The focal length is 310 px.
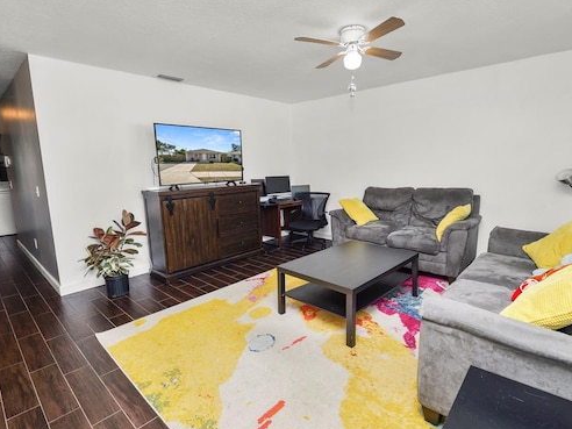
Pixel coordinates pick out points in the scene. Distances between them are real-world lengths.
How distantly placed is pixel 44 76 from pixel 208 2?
2.10m

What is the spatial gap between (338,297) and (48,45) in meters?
3.38

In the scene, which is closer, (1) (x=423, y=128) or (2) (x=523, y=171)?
(2) (x=523, y=171)

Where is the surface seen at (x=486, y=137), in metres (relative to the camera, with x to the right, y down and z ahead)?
(2.43, -0.93, 3.64)

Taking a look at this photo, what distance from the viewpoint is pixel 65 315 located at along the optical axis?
111 inches

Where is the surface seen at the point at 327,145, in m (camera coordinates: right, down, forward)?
(0.72, -1.18, 5.26)

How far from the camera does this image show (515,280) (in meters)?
2.17

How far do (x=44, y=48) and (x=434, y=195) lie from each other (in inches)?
174

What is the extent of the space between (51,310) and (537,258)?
4.32m

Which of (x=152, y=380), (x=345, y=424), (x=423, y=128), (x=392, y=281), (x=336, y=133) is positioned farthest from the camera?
(x=336, y=133)

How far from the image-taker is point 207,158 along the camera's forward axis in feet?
13.4

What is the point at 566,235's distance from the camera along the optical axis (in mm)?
2353

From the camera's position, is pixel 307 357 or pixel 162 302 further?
pixel 162 302

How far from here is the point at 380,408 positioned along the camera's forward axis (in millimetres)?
1619

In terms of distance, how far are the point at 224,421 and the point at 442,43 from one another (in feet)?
11.3

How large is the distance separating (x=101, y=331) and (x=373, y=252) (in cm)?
250

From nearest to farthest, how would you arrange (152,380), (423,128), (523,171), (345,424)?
(345,424) → (152,380) → (523,171) → (423,128)

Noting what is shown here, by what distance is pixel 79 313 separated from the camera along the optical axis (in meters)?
2.87

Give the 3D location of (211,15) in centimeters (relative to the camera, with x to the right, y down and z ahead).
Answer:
(-54, -145, 225)

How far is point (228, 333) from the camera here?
2.42 metres

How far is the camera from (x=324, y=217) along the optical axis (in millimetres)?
4982

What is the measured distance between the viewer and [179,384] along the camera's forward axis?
1.89 m

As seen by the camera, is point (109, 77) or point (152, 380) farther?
point (109, 77)
